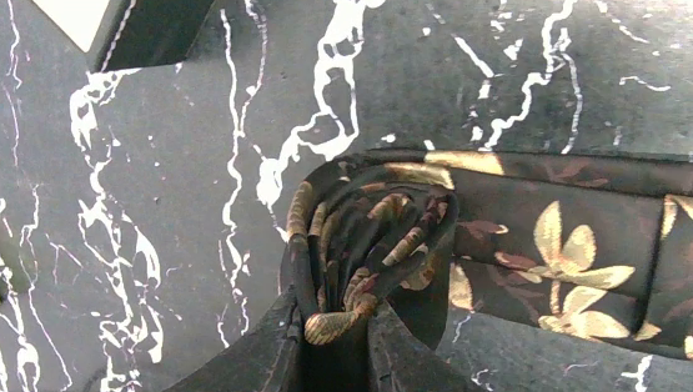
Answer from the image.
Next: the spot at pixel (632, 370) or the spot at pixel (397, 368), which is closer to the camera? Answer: the spot at pixel (397, 368)
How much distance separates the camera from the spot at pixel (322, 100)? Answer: approx. 21.0 cm
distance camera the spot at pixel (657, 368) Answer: approx. 18.7 cm
